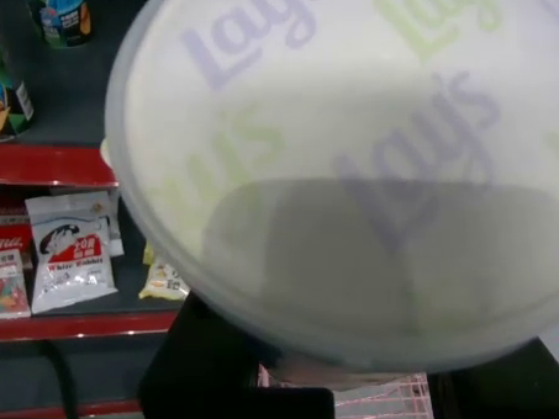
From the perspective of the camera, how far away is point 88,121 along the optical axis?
452 millimetres

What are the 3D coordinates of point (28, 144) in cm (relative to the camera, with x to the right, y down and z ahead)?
(-24.9, -6.4, 41.9)

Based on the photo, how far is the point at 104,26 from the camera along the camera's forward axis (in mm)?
578

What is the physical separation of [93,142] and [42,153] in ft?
0.158

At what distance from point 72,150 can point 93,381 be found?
2.727 feet

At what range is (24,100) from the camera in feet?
1.344

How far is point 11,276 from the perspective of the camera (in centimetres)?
74.0

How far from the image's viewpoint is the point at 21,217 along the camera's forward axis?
0.813m

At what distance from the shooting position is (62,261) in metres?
0.762

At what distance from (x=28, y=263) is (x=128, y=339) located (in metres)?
0.428

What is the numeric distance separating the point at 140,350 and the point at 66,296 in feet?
1.353

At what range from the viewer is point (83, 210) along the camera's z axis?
0.815m

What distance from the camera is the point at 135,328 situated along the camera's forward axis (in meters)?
0.771

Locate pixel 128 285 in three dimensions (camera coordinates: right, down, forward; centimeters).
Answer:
(-28.3, 14.5, 78.3)

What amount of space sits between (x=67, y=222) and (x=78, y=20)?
410 millimetres

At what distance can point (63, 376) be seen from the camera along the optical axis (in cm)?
104.0

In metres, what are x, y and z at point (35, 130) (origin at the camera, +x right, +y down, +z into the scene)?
(-0.249, -0.081, 0.430)

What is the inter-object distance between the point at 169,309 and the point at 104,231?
200mm
